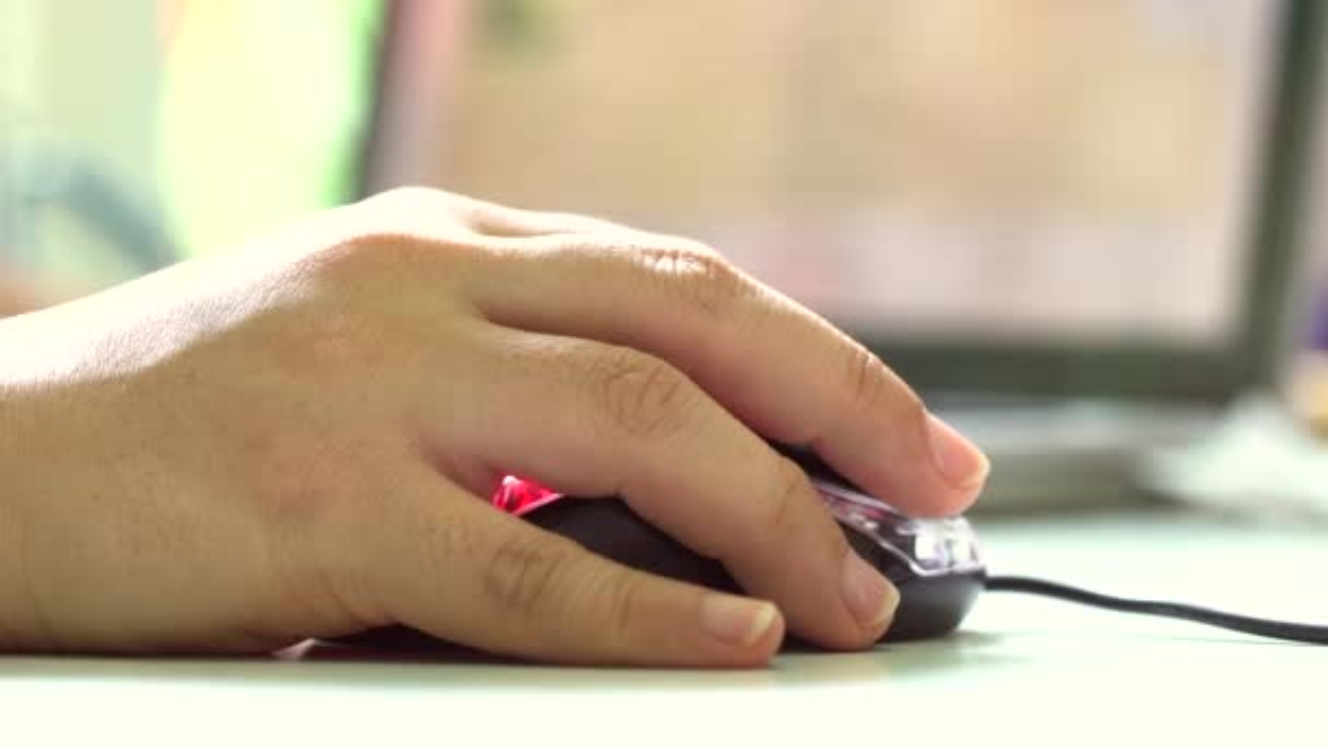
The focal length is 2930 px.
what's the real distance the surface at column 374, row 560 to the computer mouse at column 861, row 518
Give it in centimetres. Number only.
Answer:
8.0
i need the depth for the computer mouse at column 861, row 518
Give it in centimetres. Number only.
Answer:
46.4
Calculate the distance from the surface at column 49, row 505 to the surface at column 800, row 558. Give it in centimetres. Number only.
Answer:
11.4
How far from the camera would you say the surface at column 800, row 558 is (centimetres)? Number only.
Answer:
44.8
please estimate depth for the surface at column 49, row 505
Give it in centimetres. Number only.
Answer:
44.2
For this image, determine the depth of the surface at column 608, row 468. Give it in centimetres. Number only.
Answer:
44.0
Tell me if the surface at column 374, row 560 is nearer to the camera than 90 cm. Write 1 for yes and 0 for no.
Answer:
1
